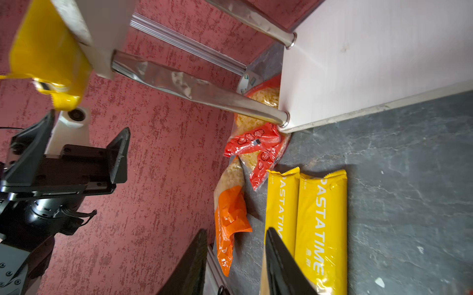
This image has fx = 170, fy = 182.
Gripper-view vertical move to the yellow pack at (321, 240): Down
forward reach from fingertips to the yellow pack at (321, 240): 0.094 meters
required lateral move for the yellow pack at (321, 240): Right
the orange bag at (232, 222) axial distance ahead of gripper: 0.217 meters
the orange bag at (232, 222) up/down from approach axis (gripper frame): Down by 0.254 meters
